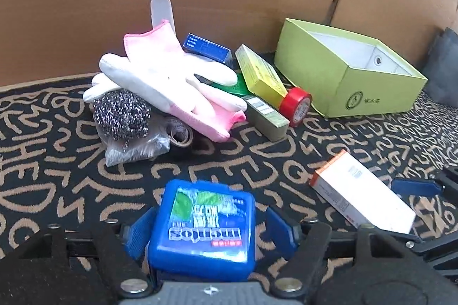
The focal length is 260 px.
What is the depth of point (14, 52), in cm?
25.7
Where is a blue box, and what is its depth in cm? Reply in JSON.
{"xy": [203, 235], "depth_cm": 10.5}
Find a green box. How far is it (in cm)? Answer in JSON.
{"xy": [351, 75], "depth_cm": 28.8}
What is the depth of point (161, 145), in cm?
21.6
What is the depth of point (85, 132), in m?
0.236
